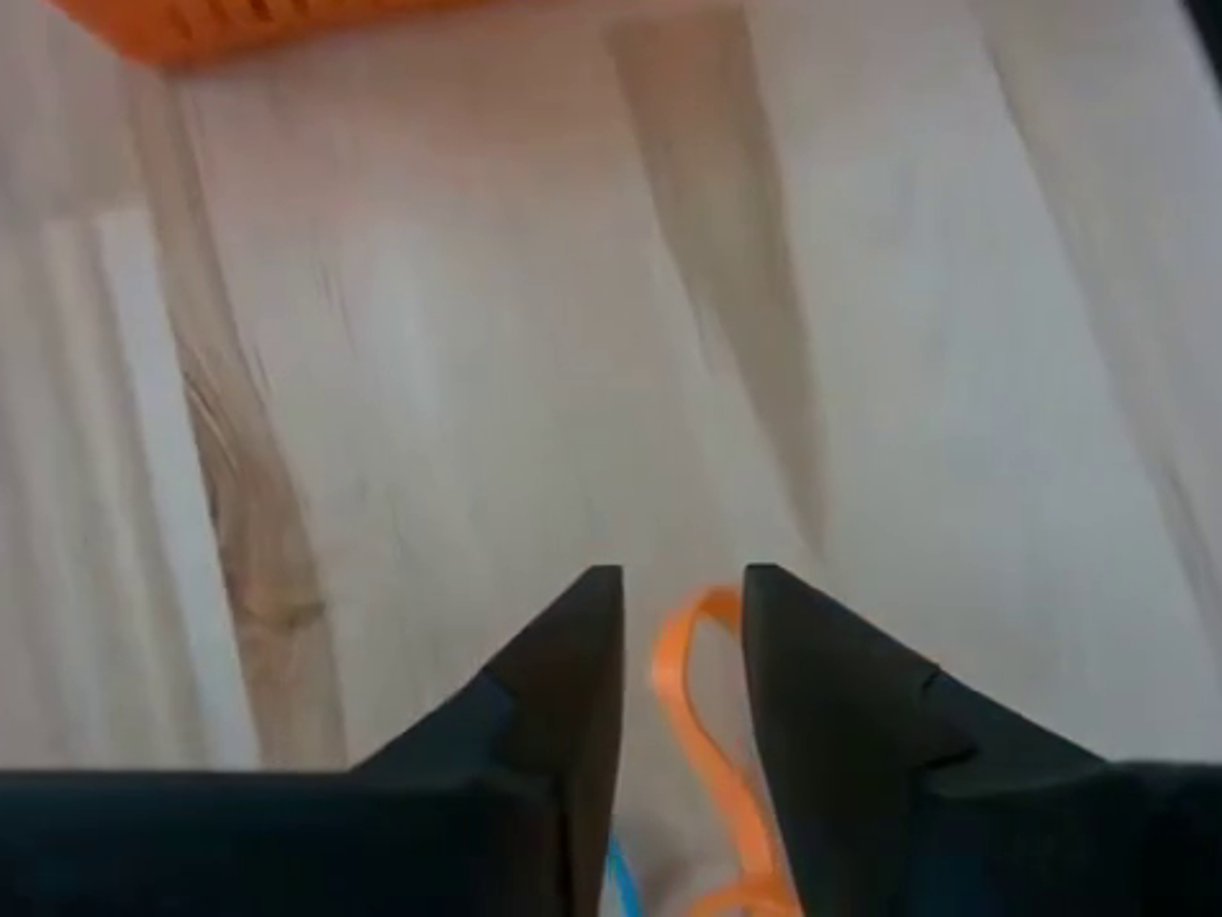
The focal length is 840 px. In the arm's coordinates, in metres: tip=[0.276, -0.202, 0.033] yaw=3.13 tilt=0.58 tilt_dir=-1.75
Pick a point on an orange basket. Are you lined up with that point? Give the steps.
Orange basket: at (157, 39)
Where the gripper would land: (649, 617)
Offset right in the picture ≈ -0.089 m
Offset up in the picture ≈ 0.101 m
Picture right, in the arm's axes = (cos(yaw), sin(yaw)) = (cos(3.13), sin(3.13)) = (-1.000, 0.012)
Picture up, in the arm's axes = (-sin(yaw), cos(yaw)) = (-0.012, -1.000)
Move = offset right × picture right + offset up × picture up = -0.089 × (-1.000, 0.012) + 0.101 × (-0.012, -1.000) = (0.088, -0.102) m
Target = tip + move = (0.276, -0.202) + (0.088, -0.102) = (0.364, -0.304) m
Distance to move = √(0.088² + (-0.102)²) = 0.135 m
Lined up (within 0.02 m)? 0.135 ≥ 0.02, so no
